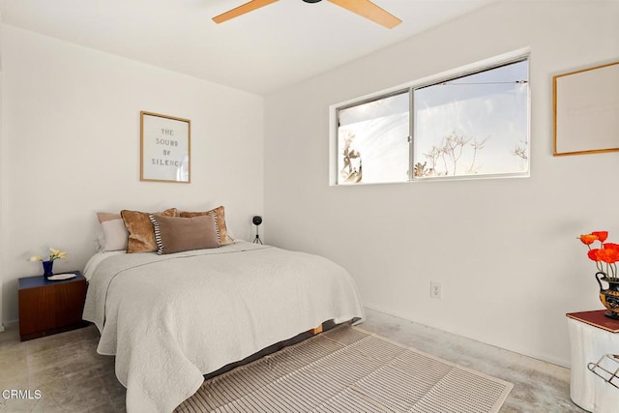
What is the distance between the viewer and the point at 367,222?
10.4 feet

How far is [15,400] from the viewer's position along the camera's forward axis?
1.66 m

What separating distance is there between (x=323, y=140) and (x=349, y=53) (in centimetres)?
92

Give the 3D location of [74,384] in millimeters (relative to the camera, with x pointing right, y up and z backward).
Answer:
(-1314, -997, -1813)

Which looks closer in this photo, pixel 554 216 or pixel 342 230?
pixel 554 216

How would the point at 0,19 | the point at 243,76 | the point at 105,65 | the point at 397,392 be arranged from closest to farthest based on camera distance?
the point at 397,392 < the point at 0,19 < the point at 105,65 < the point at 243,76

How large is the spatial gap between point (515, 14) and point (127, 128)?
346cm

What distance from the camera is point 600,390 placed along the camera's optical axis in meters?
1.54

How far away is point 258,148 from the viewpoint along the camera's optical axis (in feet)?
14.4

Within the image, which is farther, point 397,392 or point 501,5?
point 501,5

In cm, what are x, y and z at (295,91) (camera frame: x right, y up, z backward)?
(-17, 140, -394)

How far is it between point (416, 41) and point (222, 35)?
5.45 feet

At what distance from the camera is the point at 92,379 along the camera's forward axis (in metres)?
1.87

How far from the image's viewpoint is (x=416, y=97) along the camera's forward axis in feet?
9.51

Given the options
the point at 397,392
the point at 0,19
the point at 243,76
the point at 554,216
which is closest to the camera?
the point at 397,392

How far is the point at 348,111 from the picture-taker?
3.49m

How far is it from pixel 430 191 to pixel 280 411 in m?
1.96

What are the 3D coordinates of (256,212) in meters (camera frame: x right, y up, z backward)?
(-0.71, -0.08, -4.38)

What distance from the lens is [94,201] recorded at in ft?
10.1

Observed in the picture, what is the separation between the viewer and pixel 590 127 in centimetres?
190

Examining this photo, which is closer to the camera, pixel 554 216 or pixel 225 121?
pixel 554 216

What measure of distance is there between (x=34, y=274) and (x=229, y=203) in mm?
1985

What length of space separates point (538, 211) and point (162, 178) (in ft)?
11.2
